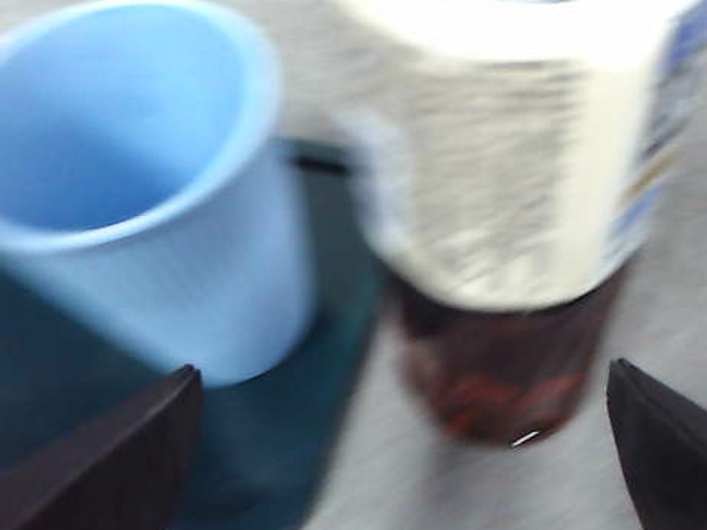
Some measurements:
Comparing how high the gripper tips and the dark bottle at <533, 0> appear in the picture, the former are lower.
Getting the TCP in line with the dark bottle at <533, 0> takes 1.5 centimetres right and 6.6 centimetres up.
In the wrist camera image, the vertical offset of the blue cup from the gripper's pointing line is 1.4 centimetres up.
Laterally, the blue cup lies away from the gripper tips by 9.5 centimetres left.
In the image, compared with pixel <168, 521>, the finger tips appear higher.
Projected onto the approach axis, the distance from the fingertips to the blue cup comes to 10.5 centimetres.
